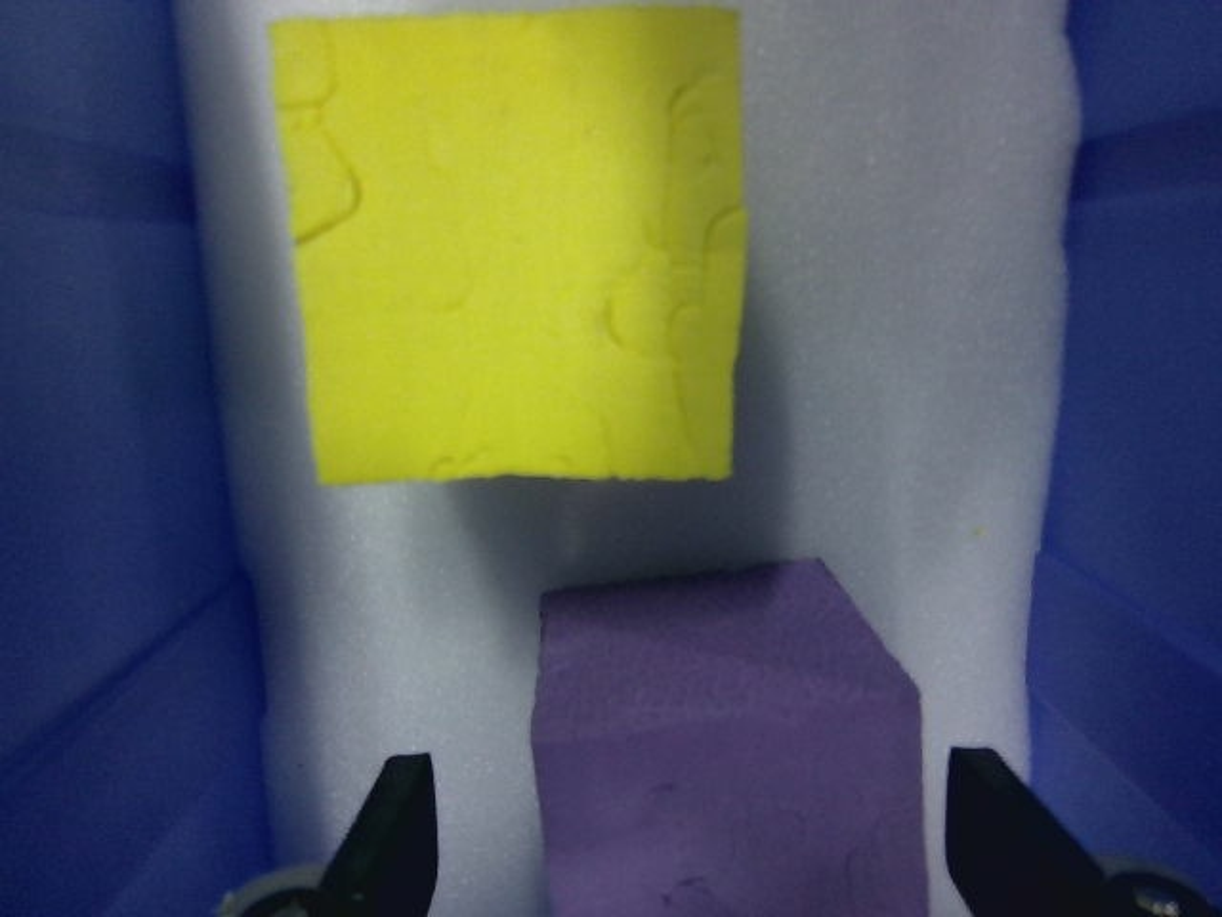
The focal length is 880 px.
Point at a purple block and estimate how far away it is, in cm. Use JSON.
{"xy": [726, 746], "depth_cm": 13.3}
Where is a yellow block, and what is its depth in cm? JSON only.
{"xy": [506, 239], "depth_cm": 11.5}
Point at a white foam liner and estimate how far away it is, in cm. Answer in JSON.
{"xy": [898, 381], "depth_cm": 18.0}
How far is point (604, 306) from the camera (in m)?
0.117
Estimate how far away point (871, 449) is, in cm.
18.3
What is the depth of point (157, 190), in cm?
15.9
